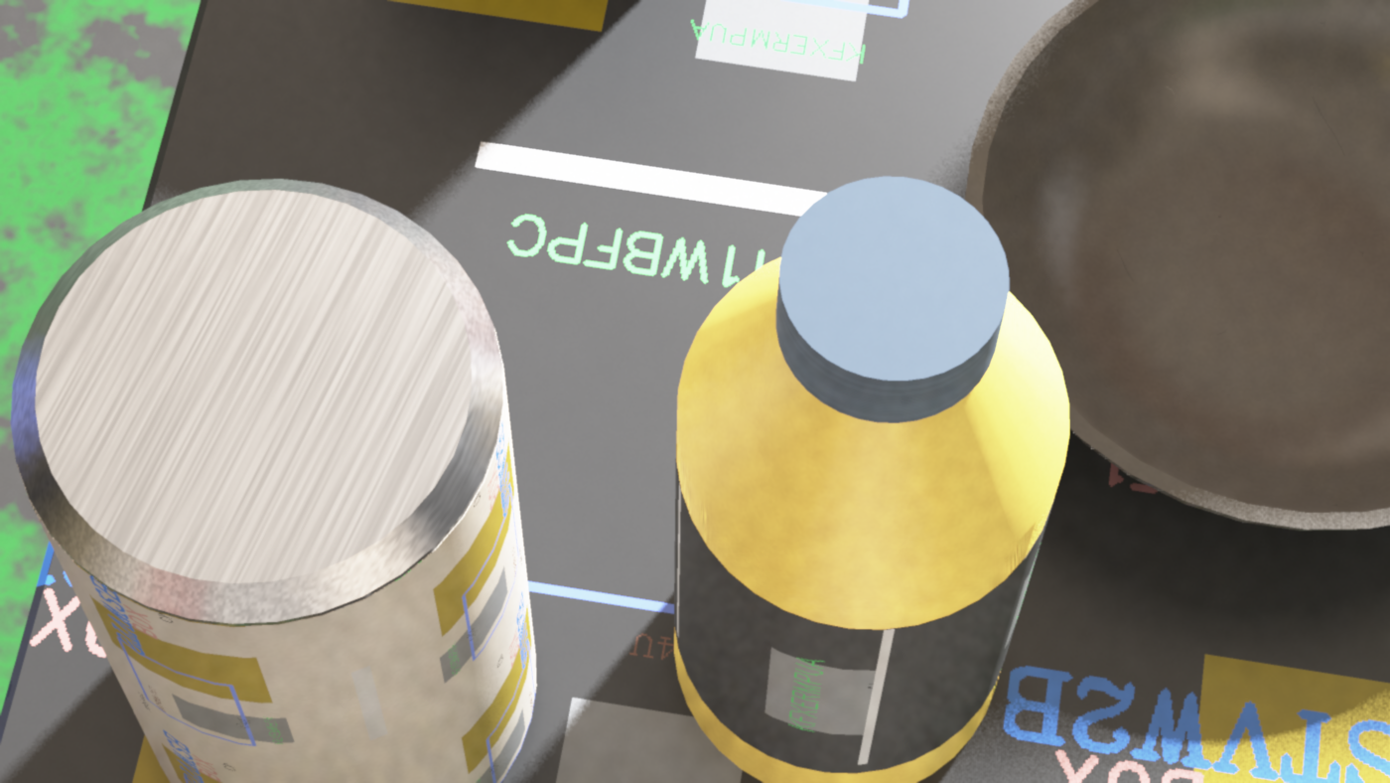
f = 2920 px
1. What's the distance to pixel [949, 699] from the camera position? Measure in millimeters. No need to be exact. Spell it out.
Four hundred fifty-eight millimetres
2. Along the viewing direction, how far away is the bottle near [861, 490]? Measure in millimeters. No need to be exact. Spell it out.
Three hundred ninety-five millimetres
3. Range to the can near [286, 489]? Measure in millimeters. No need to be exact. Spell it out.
Three hundred eighty-two millimetres
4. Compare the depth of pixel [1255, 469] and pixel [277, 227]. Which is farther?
Pixel [1255, 469]
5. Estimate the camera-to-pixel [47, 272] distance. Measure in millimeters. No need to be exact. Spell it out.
One thousand four hundred eighteen millimetres
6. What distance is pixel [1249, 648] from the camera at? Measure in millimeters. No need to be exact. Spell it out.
Five hundred four millimetres
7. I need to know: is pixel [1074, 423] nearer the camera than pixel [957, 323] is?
Nope
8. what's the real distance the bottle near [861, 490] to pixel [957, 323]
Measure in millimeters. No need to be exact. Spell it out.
Thirty-one millimetres
